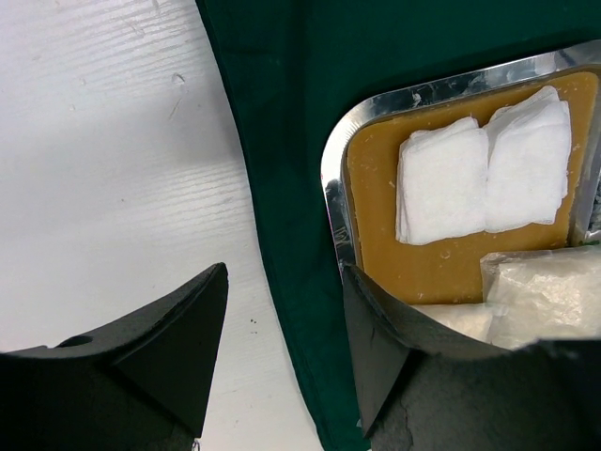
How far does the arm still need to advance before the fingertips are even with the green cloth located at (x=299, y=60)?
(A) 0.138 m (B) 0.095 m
B
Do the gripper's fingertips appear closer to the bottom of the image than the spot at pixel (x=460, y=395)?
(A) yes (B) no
B
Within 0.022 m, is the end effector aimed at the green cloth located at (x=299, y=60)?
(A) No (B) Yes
A
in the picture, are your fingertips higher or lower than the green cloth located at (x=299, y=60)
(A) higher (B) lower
B
